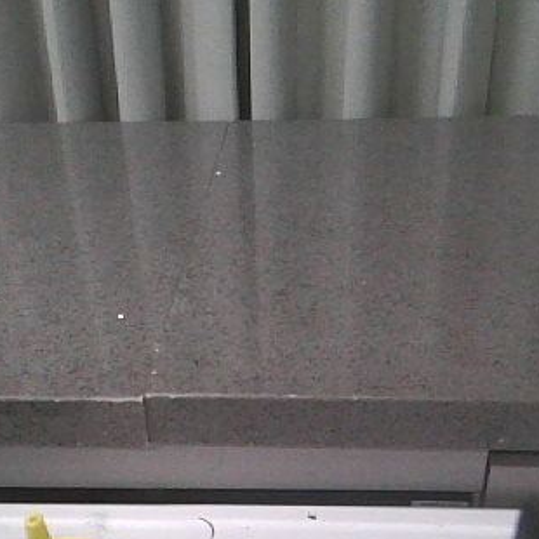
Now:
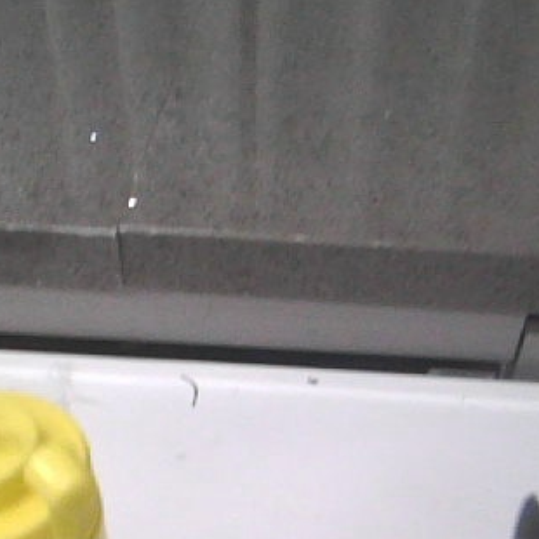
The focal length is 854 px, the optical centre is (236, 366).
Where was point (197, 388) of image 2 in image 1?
[213, 528]
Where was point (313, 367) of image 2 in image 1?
[311, 505]
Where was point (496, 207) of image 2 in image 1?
[456, 362]
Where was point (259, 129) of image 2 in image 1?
[257, 302]
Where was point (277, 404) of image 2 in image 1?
[284, 536]
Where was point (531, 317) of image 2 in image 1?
[492, 451]
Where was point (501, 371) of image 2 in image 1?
[473, 500]
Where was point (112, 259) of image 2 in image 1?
[139, 421]
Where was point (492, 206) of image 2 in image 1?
[453, 360]
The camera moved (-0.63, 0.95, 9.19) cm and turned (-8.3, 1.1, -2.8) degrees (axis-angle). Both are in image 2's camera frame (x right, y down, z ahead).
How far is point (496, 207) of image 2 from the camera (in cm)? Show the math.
Same point in image 1: (456, 362)
Lens distortion: small
Without the rotation = (456, 362) rotated by (8.3, -1.1, 2.8) degrees = (444, 248)
Parallax in x = 444 − 496 = -52 px
Pixels from centre = 444 − 236 = 208 px
Depth = (focal length × move right − pixels from centre × move ahead) ÷ parallax = (854 × (-0.63) − 208 × 9.19) ÷ (-52) = (-538.02 − 1911.52) ÷ (-52) = -2449.54 ÷ (-52) = 47.1 cm
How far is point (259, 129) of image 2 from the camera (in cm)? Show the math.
Same point in image 1: (257, 302)
Lens distortion: small
Without the rotation = (257, 302) rotated by (8.3, -1.1, 2.8) degrees = (247, 176)
Parallax in y = 176 − 129 = 47 px
Pixels from centre = 176 − 366 = -190 px
Depth = (focal length × move down − pixels from centre × move ahead) ÷ parallax = (854 × 0.95 − (-190) × 9.19) ÷ 47 = (811.3 − (-1746.1)) ÷ 47 = 2557.4 ÷ 47 = 54.4 cm
